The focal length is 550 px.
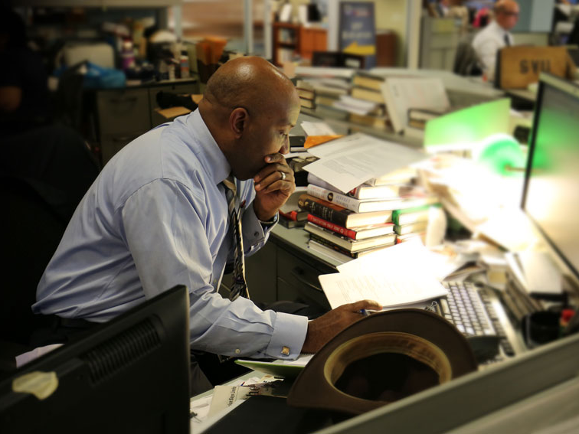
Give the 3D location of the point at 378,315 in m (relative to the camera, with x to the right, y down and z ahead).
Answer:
(0.15, 0.17, 0.94)

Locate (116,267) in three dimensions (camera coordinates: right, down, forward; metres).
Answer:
(-0.37, 0.11, 1.18)

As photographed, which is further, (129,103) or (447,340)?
(129,103)

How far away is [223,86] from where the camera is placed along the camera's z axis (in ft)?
3.57

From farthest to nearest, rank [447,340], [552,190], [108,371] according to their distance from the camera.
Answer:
[552,190]
[447,340]
[108,371]

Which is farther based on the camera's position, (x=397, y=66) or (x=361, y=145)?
(x=397, y=66)

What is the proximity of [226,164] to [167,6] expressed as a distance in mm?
616

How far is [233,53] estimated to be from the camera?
1.19 meters

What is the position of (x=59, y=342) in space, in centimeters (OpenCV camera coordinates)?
(-50, 27, 120)

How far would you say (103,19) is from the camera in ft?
8.62

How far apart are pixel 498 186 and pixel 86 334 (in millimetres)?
1185

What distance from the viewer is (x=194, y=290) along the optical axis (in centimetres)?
108

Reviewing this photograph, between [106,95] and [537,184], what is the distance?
1016mm

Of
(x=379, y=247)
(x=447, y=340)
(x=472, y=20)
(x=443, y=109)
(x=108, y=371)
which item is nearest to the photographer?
(x=108, y=371)

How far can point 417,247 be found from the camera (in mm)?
1313

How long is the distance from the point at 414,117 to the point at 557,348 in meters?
1.99

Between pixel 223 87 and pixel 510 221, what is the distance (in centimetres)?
69

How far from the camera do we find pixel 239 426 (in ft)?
2.95

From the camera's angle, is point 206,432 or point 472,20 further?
point 472,20

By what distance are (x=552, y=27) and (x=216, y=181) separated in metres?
6.30

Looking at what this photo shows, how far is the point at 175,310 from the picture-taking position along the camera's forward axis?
0.59 metres

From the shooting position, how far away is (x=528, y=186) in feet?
4.46

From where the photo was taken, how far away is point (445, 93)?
2.73 m
